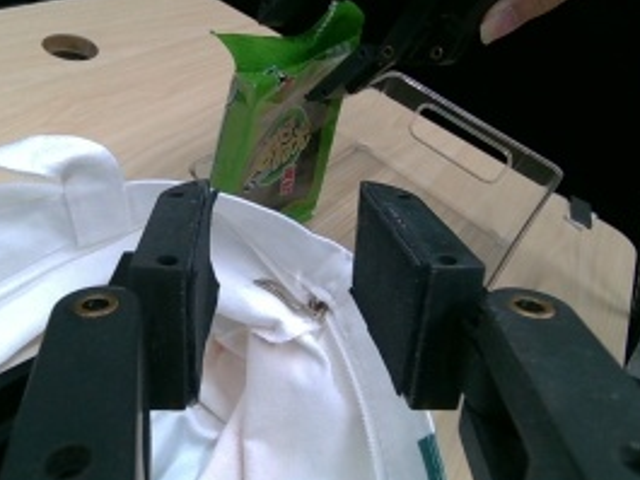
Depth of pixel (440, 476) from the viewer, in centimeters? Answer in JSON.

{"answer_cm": 17.9}

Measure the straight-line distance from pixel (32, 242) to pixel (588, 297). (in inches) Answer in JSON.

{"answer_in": 16.4}

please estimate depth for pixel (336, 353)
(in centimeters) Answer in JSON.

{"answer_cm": 22.4}

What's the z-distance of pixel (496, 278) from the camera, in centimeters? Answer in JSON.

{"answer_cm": 42.3}

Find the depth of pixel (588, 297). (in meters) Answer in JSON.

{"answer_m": 0.451}

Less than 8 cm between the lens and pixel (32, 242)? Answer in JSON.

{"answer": false}

